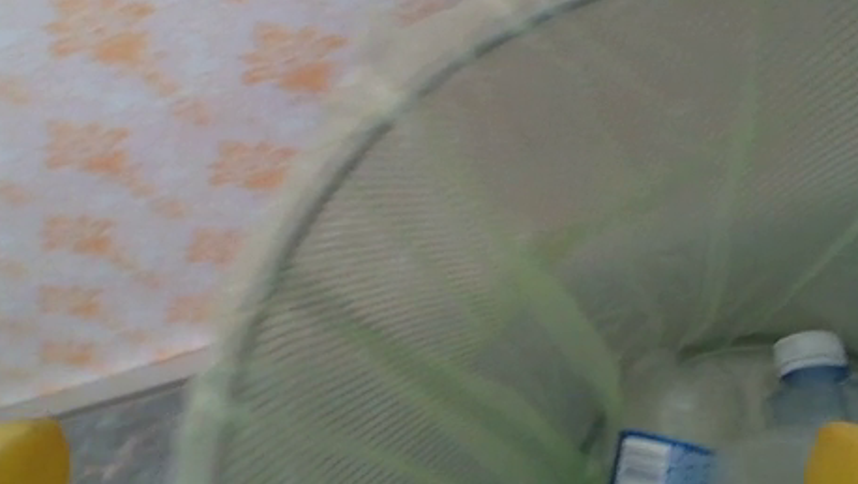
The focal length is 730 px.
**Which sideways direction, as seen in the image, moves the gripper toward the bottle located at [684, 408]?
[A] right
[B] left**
A

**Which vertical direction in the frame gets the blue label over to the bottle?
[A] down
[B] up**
B

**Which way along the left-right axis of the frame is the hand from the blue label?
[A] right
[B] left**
B

